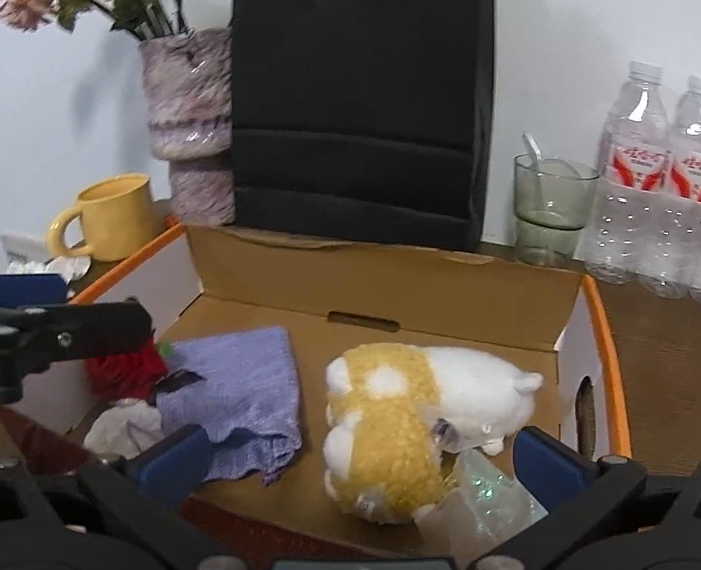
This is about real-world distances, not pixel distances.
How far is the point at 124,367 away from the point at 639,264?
469 mm

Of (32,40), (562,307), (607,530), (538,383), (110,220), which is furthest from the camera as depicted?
(32,40)

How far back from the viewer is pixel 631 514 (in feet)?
0.231

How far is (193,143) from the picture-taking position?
0.489 metres

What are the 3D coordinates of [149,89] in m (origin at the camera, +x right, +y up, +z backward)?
(-0.227, 0.224, -0.470)

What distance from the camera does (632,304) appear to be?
0.399 meters

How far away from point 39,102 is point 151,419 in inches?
33.45

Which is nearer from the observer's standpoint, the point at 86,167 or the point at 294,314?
the point at 294,314

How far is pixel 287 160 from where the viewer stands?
0.457 meters

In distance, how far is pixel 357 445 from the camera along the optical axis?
202mm

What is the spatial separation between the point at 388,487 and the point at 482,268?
0.181 meters

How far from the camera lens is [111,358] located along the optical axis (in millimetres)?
273

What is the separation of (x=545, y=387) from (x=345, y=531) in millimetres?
172

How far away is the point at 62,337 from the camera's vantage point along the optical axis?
133mm

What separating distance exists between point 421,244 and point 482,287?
0.377ft

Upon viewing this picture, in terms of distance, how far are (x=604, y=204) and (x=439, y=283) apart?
8.15 inches

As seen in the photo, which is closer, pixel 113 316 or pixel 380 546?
pixel 113 316

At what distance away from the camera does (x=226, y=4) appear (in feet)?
1.686

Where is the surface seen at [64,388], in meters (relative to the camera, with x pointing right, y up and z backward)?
(-0.192, -0.066, -0.268)

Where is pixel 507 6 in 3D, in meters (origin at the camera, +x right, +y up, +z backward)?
(0.153, 0.283, -0.397)

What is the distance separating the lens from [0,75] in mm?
775

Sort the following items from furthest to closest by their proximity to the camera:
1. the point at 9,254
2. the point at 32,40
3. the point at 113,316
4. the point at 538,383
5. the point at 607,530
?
the point at 9,254
the point at 32,40
the point at 538,383
the point at 113,316
the point at 607,530

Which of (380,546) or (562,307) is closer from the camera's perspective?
(380,546)
